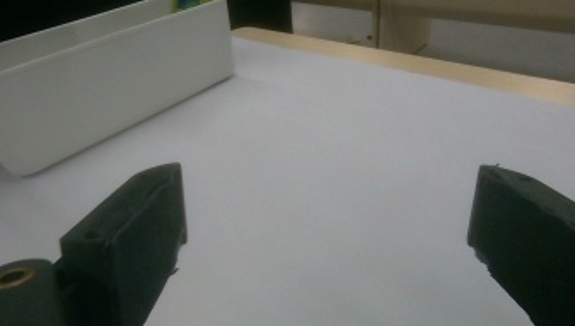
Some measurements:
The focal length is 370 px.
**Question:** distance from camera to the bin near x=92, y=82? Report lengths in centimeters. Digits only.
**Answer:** 34.0

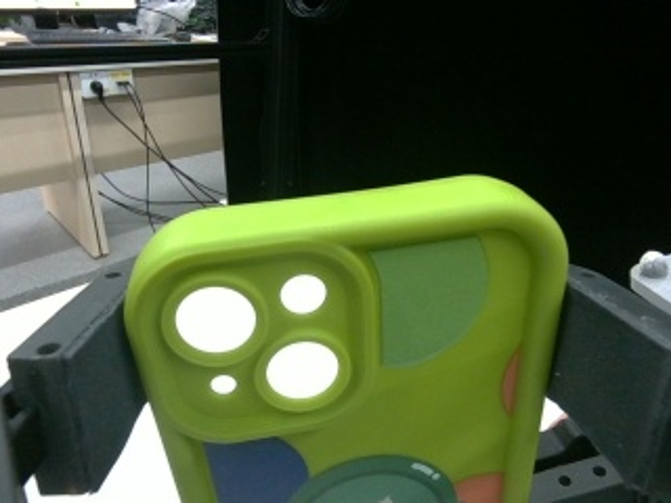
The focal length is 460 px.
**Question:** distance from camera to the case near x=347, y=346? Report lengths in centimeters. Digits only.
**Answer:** 8.4

